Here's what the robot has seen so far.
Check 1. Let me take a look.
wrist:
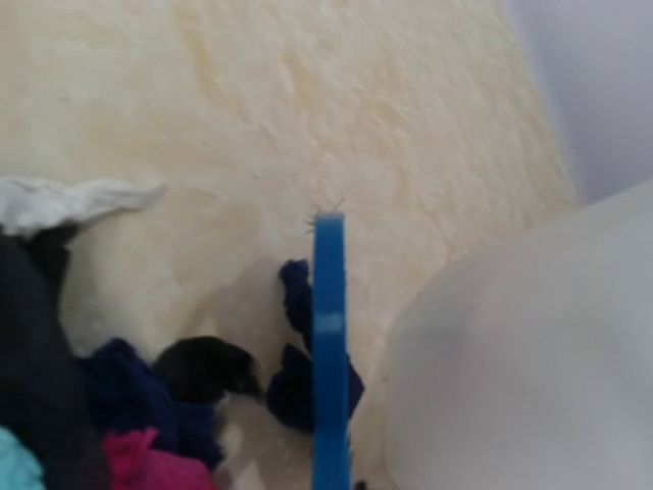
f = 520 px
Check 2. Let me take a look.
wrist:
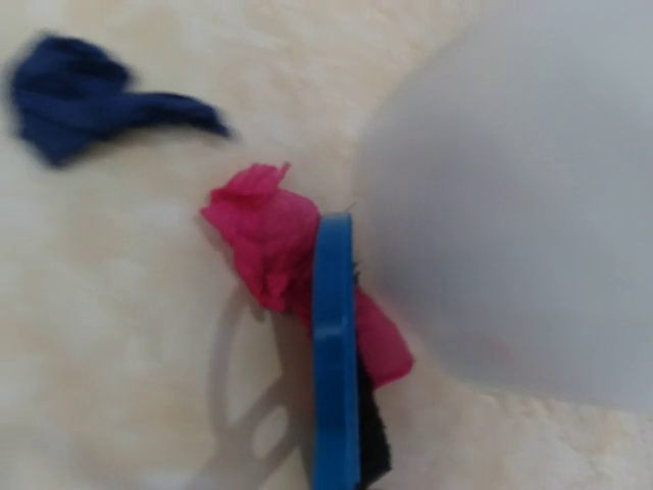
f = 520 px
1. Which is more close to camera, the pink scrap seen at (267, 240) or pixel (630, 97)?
Looks like pixel (630, 97).
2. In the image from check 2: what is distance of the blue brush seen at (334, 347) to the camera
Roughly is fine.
It's about 115 mm away.
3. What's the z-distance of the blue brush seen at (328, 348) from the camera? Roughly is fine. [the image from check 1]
Roughly 117 mm.
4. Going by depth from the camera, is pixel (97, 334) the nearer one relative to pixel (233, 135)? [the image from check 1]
Yes
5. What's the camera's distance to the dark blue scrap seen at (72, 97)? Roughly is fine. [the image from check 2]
133 mm.
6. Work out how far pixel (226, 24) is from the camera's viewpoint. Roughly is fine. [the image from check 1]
It's 227 mm away.
